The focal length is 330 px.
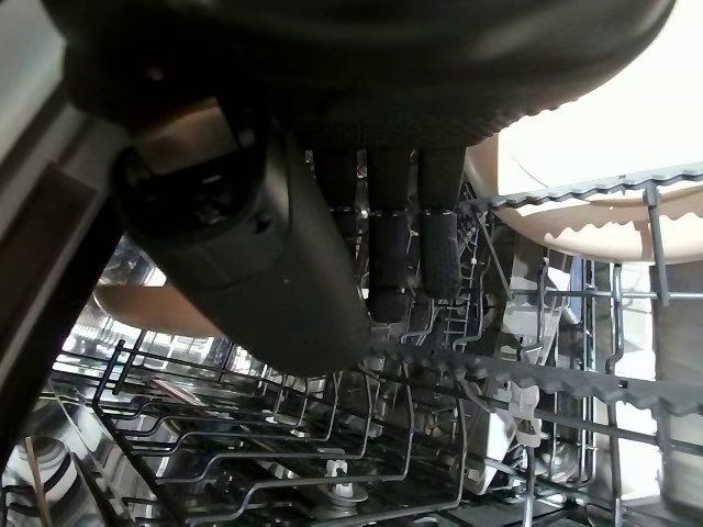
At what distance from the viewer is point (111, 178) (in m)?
0.056

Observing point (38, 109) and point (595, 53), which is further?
point (38, 109)

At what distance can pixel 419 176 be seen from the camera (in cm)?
11.6

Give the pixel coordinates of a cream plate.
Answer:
[583, 210]

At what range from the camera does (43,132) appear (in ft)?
0.230

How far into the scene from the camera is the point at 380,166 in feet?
0.375

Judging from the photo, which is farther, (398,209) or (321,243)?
(398,209)

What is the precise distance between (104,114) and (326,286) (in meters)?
0.047

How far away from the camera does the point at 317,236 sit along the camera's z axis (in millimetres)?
63

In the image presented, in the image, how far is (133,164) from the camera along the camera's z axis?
0.175 ft

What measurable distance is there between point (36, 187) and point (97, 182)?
0.011 m

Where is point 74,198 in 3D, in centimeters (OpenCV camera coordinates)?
(-6.4, -1.8, 7.7)

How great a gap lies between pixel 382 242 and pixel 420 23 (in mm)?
90

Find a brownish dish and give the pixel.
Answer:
(142, 314)

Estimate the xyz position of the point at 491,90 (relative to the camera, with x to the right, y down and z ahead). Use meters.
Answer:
(0.022, -0.029, 0.052)

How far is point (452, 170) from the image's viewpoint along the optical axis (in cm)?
11.1

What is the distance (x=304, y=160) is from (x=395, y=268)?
0.232 feet

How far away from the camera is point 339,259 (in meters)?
0.073
